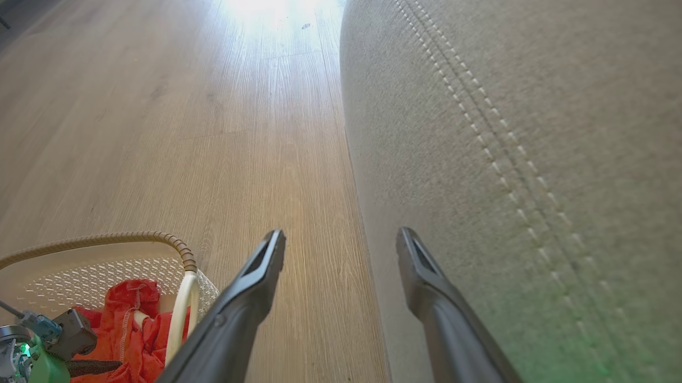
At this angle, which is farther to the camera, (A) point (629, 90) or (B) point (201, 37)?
(B) point (201, 37)

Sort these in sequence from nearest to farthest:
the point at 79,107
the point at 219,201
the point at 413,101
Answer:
the point at 413,101 < the point at 219,201 < the point at 79,107

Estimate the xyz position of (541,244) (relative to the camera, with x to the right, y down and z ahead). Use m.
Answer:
(0.060, 0.016, 0.082)

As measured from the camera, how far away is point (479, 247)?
0.340 ft

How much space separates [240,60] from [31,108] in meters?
0.660

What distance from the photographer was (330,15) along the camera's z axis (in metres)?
0.908

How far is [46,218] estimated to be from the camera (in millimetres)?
528

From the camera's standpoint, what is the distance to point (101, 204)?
1.758 ft

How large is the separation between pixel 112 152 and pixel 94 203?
0.474ft

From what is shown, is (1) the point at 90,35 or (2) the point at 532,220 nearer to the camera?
(2) the point at 532,220

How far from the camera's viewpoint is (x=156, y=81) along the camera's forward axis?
0.781 metres

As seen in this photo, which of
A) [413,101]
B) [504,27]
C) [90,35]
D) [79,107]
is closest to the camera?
[504,27]

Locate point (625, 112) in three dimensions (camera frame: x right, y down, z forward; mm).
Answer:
(82, -23, 77)

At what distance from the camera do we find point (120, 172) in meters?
0.580

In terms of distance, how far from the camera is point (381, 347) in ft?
1.173

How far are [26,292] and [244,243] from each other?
0.267 metres

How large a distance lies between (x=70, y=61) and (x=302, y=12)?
2.773 feet

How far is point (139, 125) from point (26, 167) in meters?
0.292

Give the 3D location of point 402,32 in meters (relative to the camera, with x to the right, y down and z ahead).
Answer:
(0.038, -0.099, 0.173)

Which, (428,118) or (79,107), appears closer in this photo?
(428,118)

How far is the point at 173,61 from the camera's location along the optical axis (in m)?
0.834

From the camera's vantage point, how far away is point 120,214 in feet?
1.693

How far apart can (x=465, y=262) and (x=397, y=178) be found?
69 millimetres
